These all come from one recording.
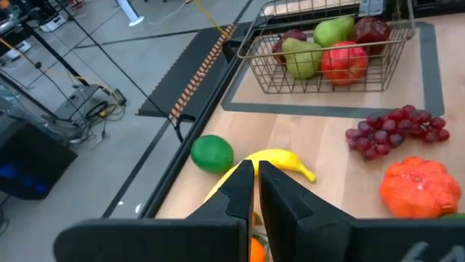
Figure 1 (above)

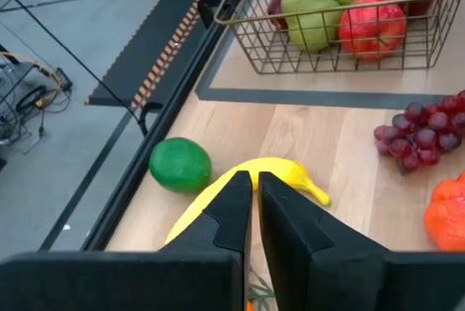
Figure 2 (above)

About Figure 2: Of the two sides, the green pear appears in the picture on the right.
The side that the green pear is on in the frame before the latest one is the right.
